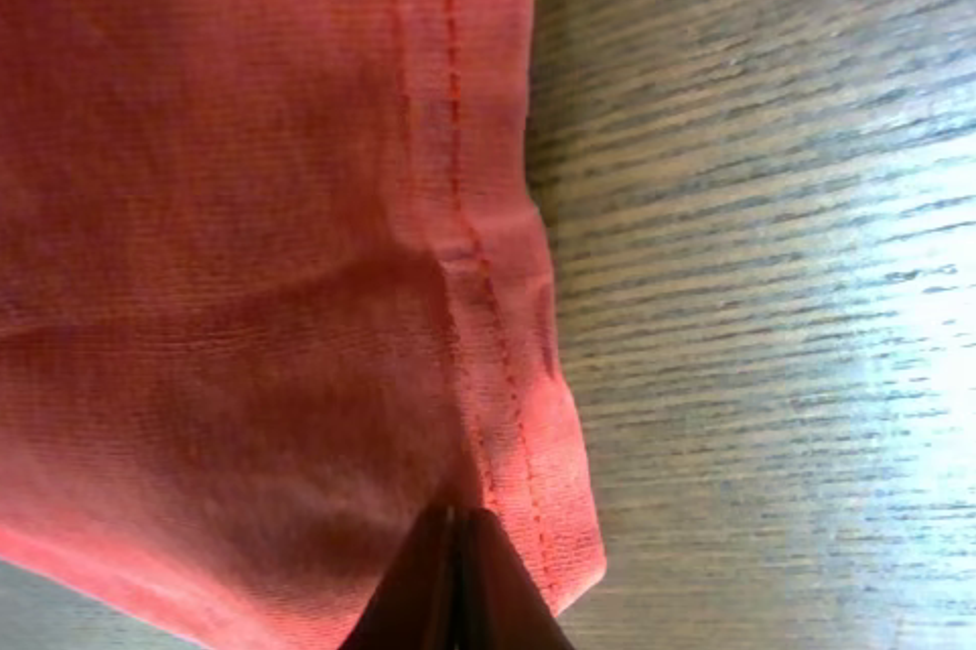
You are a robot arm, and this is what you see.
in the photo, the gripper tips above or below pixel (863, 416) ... below
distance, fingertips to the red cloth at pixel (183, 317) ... 0.05 m
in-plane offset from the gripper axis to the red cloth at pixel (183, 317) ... 0.04 m left / 0.03 m up
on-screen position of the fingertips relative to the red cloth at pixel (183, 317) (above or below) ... below
